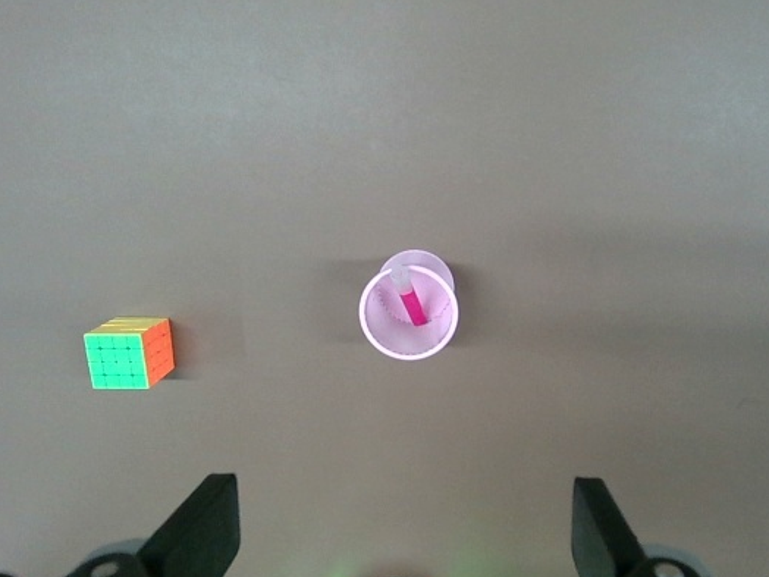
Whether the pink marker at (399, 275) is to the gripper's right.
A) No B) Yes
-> A
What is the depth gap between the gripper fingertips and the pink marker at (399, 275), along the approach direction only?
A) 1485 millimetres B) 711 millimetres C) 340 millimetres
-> C
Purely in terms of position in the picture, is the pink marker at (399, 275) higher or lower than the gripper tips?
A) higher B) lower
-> A
